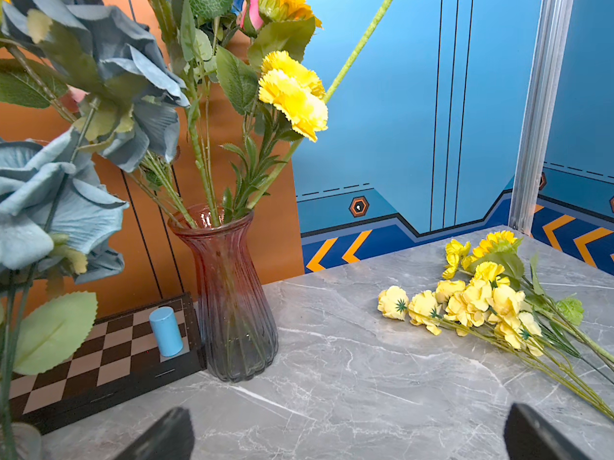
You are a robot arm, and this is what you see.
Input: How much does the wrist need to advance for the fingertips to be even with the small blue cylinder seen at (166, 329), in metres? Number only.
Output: 0.273
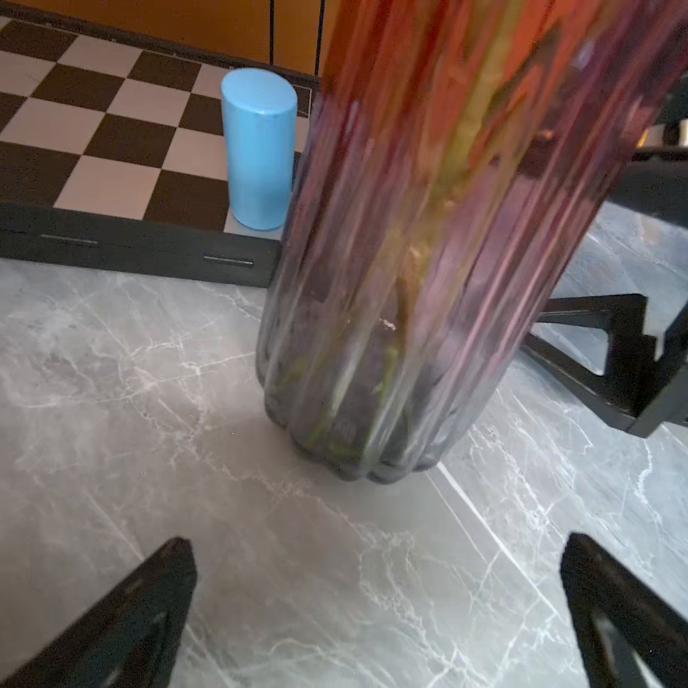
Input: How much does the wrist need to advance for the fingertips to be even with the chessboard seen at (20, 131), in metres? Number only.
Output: 0.148
